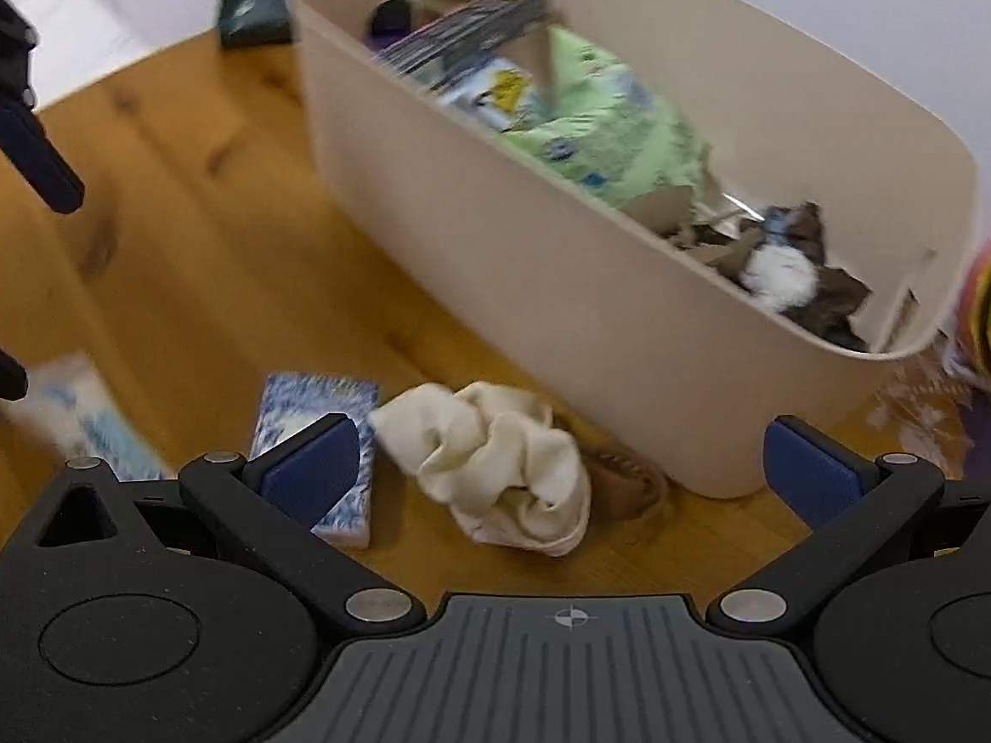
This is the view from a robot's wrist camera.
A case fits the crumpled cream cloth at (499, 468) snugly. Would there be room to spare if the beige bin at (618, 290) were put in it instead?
No.

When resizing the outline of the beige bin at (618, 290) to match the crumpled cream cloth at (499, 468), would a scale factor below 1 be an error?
No.

